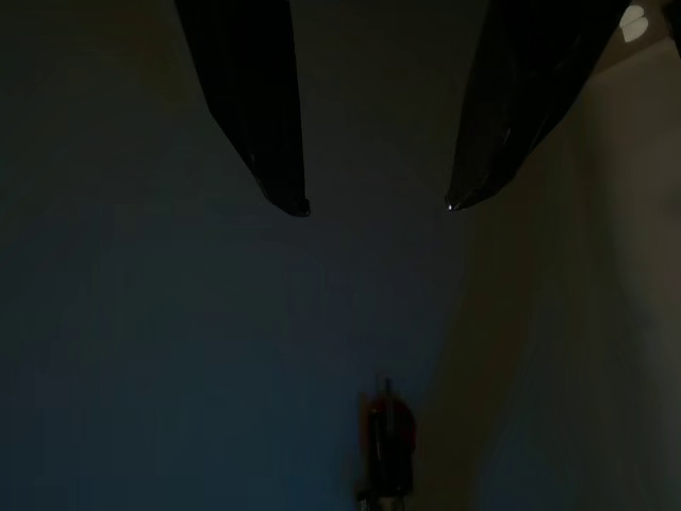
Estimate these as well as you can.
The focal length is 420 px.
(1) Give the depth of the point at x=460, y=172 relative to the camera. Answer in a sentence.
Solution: Its depth is about 4.0 in.
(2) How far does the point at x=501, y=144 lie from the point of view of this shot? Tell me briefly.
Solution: Somewhere near 3.2 in.
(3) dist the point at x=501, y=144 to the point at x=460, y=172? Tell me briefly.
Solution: roughly 0.8 in
